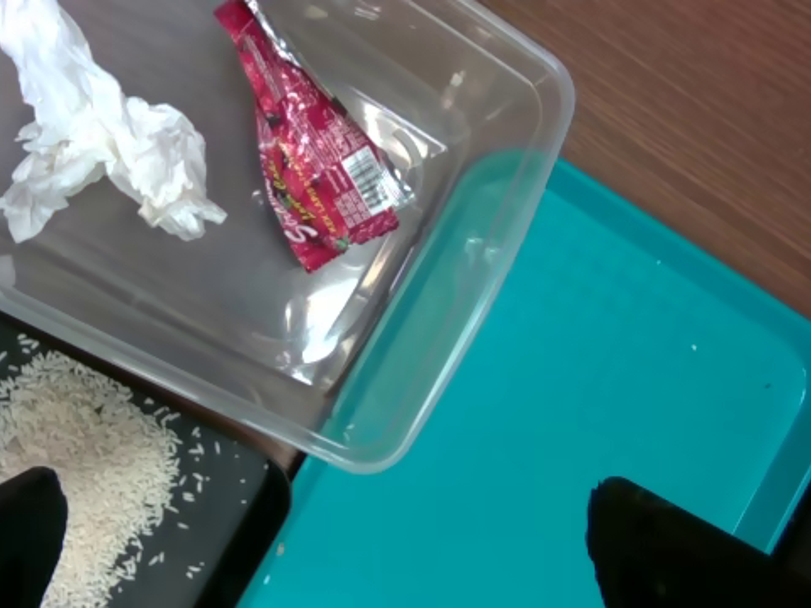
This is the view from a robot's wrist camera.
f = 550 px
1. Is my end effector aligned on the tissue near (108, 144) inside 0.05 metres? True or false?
false
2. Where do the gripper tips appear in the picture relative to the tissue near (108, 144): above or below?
below
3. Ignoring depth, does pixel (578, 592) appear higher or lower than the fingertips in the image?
lower
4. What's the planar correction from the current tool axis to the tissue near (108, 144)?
10 centimetres to the left; 3 centimetres up
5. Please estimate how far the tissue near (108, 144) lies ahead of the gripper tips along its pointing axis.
18 centimetres
